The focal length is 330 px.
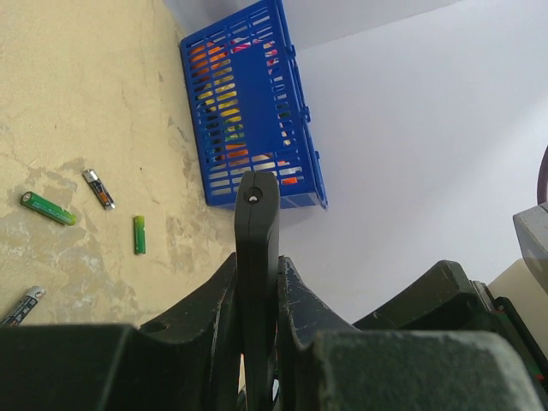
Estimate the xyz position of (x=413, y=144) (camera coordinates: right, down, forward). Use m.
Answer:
(0.327, -0.155, 0.807)

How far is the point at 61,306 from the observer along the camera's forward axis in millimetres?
253

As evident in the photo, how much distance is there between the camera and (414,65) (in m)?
0.832

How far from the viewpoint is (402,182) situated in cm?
80.1

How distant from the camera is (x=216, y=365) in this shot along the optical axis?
0.235 feet

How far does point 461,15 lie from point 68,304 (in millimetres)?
1007

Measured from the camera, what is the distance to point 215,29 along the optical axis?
612mm

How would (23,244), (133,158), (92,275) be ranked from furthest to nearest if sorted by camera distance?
(133,158), (92,275), (23,244)

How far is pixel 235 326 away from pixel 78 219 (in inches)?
9.86

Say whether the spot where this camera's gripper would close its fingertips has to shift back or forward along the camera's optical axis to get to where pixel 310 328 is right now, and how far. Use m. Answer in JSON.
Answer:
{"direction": "back", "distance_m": 0.075}

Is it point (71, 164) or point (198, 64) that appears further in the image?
point (198, 64)

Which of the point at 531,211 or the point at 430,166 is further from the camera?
the point at 430,166

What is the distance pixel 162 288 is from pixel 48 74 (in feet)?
0.809

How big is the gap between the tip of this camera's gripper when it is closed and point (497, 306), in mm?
115

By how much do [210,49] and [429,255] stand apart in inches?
25.20

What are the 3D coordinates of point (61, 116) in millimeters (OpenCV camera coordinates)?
(-195, -82, 295)

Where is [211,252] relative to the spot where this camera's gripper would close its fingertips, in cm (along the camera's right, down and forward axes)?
(-10.9, 5.1, 42.6)

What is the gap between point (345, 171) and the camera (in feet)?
2.732

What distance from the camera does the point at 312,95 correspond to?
0.878 meters

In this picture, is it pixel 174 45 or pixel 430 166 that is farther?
pixel 430 166

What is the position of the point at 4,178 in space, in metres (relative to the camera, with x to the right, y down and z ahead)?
(-0.191, -0.021, 0.230)

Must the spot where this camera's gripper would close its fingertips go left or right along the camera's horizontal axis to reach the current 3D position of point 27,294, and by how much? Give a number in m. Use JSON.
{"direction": "left", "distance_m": 0.161}

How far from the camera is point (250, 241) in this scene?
0.304ft

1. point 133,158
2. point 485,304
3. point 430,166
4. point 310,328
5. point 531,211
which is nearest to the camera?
point 310,328

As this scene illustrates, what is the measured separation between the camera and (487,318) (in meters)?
0.153

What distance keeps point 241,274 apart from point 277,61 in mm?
545

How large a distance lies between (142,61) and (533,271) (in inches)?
20.00
